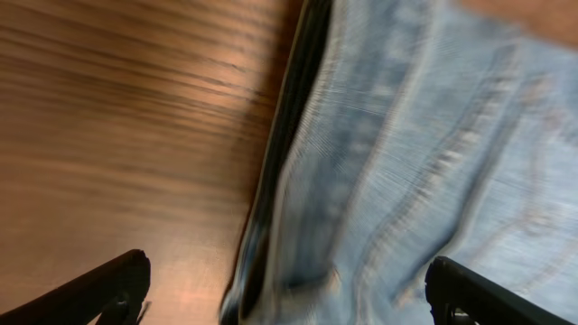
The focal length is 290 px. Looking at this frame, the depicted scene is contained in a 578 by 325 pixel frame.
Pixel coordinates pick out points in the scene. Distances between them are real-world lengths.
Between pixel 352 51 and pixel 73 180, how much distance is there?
14.8 cm

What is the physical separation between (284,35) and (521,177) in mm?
190

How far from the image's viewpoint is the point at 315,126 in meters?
0.16

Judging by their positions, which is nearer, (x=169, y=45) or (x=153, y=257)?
(x=169, y=45)

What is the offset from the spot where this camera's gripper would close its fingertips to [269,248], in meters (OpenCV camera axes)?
(-0.011, 0.016, 0.077)

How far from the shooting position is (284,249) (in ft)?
0.57

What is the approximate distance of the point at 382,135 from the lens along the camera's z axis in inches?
6.57

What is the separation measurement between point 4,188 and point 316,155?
0.15m

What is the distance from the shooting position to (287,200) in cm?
16.6

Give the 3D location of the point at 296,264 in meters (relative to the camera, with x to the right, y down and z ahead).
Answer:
(0.004, 0.062, 0.180)

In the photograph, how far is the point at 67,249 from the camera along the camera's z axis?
0.476 ft

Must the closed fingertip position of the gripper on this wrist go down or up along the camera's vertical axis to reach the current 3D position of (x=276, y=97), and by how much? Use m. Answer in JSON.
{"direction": "up", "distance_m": 0.066}

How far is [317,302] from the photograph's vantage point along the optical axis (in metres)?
0.20

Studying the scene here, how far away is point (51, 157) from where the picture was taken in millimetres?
131

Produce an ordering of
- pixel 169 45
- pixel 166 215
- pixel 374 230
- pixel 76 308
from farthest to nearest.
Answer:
pixel 374 230, pixel 166 215, pixel 169 45, pixel 76 308

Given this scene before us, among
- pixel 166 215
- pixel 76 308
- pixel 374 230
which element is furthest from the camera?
pixel 374 230

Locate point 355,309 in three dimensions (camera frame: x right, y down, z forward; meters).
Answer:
(0.045, 0.102, 0.205)

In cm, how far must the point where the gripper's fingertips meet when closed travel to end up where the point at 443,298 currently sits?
4.8

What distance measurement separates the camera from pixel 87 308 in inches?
2.66

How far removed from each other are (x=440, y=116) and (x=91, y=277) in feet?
0.58

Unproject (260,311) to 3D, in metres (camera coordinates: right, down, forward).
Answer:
(-0.019, 0.094, 0.185)

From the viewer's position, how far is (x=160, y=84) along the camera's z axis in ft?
0.43

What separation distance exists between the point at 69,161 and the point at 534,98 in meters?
0.26

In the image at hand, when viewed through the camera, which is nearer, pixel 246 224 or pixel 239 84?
pixel 239 84

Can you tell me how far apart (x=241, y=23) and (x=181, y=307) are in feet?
0.52

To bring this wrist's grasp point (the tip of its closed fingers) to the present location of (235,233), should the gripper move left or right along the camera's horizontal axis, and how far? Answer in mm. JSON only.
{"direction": "left", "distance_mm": 30}

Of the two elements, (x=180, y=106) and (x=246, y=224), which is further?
(x=246, y=224)
